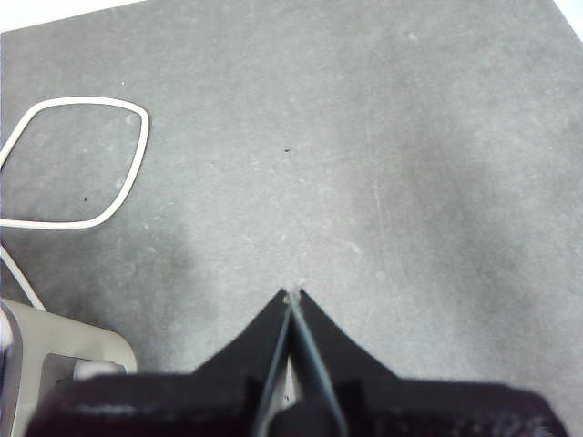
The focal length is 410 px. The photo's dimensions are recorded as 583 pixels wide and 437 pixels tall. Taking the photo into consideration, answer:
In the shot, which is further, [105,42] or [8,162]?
[105,42]

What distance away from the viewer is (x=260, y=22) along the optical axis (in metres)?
0.526

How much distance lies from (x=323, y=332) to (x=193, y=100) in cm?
43.9

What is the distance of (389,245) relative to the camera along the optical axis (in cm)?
40.6

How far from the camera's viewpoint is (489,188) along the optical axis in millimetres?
424

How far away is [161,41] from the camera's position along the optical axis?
1.713 ft

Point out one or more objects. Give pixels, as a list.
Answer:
- white power cord [139,155]

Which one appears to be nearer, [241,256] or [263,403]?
[263,403]

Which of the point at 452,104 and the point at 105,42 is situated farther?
the point at 105,42

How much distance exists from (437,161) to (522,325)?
7.04 inches

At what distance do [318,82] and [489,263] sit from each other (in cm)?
27.4

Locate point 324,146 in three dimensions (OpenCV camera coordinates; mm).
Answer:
(29, -79, 453)

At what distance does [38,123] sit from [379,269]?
42.4 centimetres

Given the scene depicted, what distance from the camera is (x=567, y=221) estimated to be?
40.7 cm

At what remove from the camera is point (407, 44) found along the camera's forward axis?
1.642 ft

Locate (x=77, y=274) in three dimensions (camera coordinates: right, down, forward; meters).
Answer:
(-0.219, 0.057, 0.411)

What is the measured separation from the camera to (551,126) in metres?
0.448

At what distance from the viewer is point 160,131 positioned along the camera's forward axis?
47.1cm
